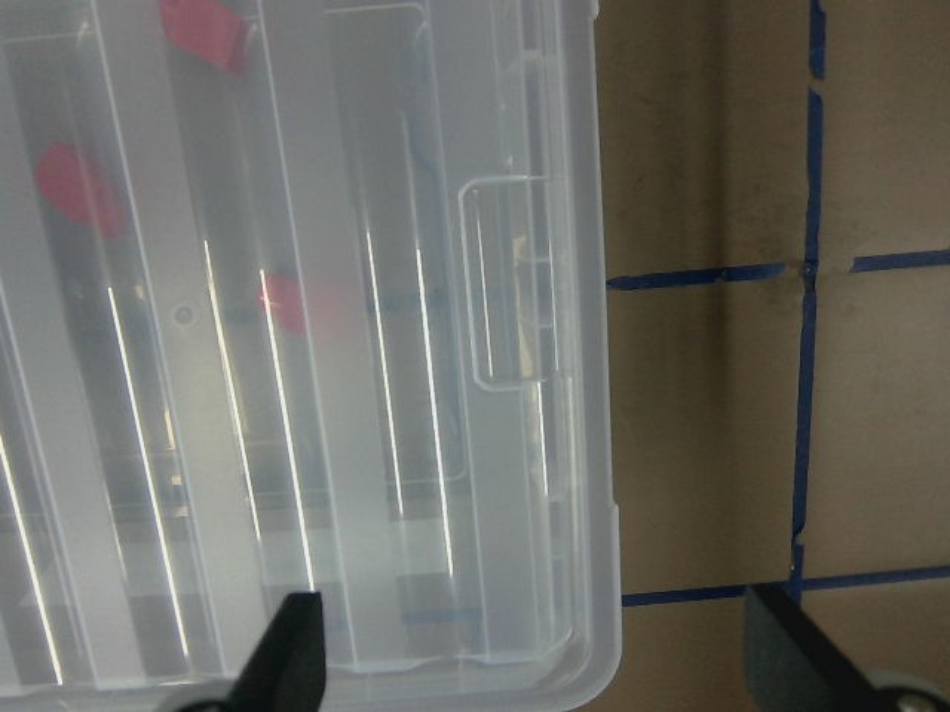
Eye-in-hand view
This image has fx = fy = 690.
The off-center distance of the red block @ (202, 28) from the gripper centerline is 0.14 m left.
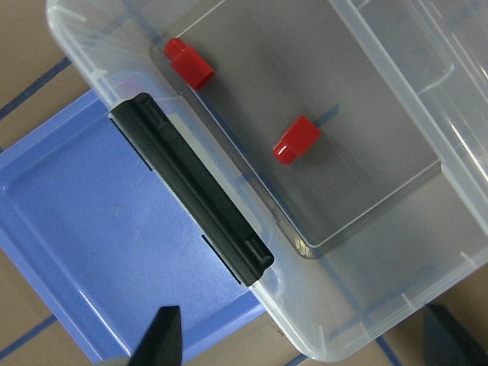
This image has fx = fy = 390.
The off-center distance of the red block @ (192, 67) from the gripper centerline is 0.10 m left.
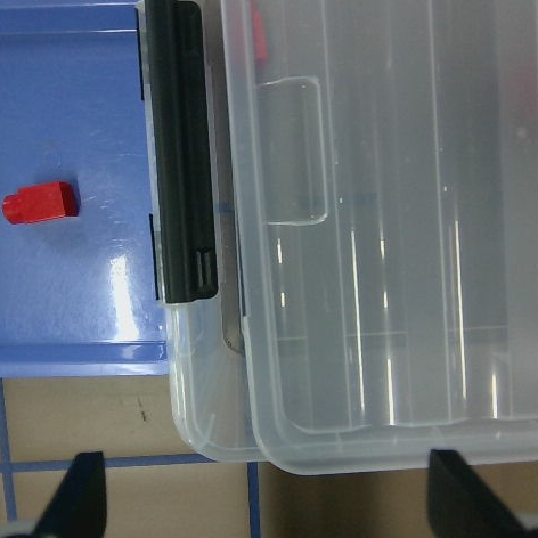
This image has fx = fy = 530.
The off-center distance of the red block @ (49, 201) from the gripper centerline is 0.17 m left.
